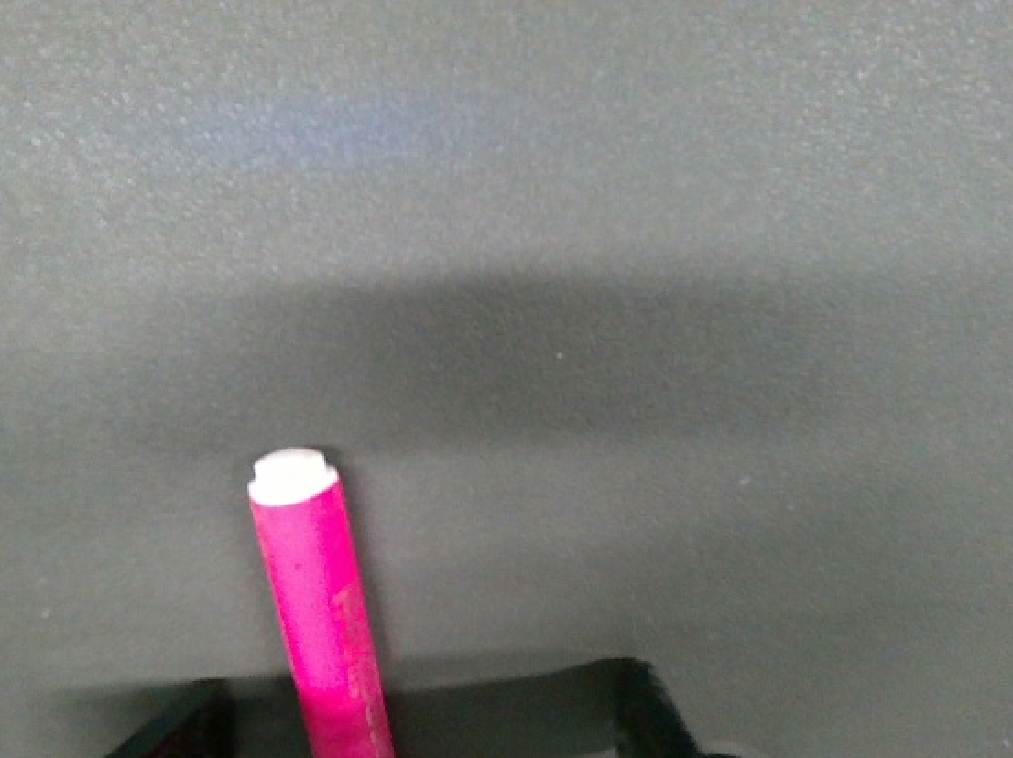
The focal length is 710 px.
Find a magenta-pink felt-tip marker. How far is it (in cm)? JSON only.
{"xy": [334, 689], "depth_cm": 12.8}
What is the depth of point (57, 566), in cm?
12.4
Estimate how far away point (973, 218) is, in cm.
11.8
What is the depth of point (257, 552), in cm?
12.6
